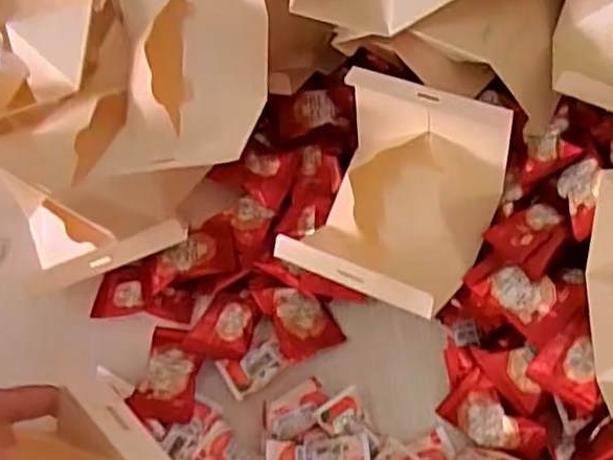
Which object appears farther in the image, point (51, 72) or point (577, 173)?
point (51, 72)

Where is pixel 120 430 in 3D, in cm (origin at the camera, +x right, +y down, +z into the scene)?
(-9.5, 10.6, 38.5)

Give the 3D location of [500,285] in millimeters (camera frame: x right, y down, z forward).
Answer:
(142, 41, 502)

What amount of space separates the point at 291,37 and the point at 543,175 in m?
0.271

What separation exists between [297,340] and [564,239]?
0.727ft

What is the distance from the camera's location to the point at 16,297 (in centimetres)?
61.8

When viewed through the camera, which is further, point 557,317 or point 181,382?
point 181,382

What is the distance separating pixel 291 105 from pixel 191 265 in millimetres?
166

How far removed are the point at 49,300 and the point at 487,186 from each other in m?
0.356

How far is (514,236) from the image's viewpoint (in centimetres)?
51.1

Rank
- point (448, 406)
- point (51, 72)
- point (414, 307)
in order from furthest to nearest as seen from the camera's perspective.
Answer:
point (51, 72)
point (448, 406)
point (414, 307)

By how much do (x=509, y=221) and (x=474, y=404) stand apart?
14.0cm

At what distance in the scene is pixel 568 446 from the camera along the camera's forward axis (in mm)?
483

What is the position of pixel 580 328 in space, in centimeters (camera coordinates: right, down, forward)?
(19.1, 6.9, 46.9)

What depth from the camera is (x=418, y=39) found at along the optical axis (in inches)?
21.35

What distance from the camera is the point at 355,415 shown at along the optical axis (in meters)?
0.524

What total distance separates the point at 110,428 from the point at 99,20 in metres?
0.456

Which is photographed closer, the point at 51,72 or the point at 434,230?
the point at 434,230

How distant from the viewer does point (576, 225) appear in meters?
0.505

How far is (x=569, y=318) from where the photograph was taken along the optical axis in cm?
47.9

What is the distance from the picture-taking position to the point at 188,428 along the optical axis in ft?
1.803

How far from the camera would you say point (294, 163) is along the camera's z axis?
0.627 meters

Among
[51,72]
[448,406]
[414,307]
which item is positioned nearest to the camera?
[414,307]
